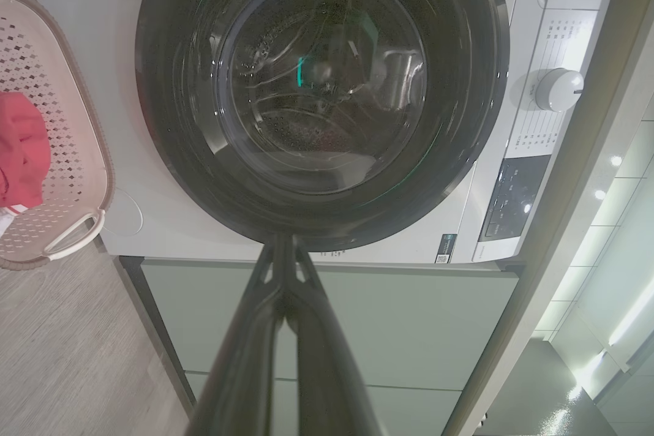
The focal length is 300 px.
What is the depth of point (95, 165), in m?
0.48
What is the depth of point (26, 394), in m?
0.49
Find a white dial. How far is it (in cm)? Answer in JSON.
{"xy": [558, 90], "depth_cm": 39.4}
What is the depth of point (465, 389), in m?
0.80
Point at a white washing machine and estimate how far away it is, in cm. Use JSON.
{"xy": [455, 219], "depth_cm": 52.3}
